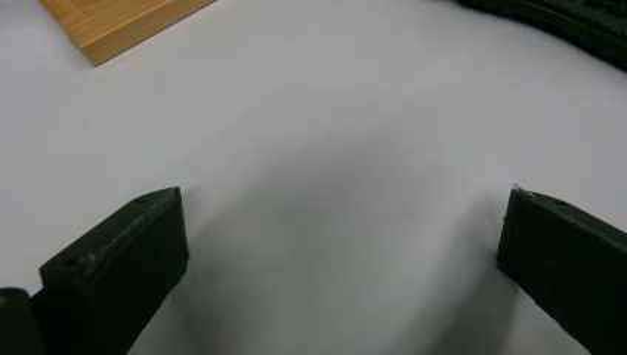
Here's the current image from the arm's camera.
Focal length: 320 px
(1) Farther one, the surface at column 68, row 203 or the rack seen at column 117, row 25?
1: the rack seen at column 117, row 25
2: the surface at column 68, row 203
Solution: 1
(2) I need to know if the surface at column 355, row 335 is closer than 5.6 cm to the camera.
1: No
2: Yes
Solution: 1
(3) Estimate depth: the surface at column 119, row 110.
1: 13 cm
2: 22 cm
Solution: 1
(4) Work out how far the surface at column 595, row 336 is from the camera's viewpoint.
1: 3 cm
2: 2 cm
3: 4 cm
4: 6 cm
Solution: 4
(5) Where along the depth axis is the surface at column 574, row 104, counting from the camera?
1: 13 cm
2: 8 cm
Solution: 1
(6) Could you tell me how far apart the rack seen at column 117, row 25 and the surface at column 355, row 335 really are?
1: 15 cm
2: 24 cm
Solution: 1
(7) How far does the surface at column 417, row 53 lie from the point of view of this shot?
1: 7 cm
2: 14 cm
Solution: 2
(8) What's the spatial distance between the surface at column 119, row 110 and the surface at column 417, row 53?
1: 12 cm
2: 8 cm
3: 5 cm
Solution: 1
